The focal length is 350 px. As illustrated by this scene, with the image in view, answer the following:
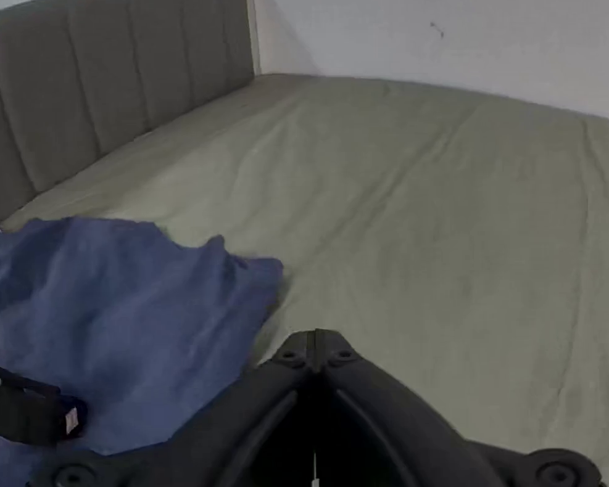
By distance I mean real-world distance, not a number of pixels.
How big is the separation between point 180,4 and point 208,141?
1.300 feet

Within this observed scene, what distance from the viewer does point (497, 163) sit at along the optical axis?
0.510 metres

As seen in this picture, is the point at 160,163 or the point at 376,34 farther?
the point at 376,34

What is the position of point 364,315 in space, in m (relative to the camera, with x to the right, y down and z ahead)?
(0.054, 0.067, 0.317)

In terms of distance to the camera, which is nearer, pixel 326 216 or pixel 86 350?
pixel 86 350

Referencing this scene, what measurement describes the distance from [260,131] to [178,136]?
17.9cm

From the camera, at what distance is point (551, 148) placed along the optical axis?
1.795 ft

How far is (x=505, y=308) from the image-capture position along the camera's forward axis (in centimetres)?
30.2

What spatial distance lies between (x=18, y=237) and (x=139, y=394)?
0.304 m

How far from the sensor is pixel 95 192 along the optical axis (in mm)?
522

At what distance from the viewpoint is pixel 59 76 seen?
0.489 metres

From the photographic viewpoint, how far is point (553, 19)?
0.613m

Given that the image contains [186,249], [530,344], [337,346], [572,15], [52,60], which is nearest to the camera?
[337,346]

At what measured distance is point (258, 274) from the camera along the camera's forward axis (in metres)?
0.362

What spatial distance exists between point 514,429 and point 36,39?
818mm

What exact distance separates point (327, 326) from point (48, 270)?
1.143 ft

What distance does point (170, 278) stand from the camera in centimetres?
36.0

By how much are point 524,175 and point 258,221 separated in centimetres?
41.7

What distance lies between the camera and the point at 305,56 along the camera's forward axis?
0.989 meters

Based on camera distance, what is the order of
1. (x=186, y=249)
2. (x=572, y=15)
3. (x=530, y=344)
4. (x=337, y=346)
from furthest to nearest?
(x=572, y=15) → (x=186, y=249) → (x=530, y=344) → (x=337, y=346)

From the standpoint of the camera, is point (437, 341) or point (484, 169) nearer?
point (437, 341)

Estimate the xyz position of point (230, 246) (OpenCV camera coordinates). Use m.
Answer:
(-0.086, 0.004, 0.401)

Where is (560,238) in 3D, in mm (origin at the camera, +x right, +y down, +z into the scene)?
(320, 4, 365)
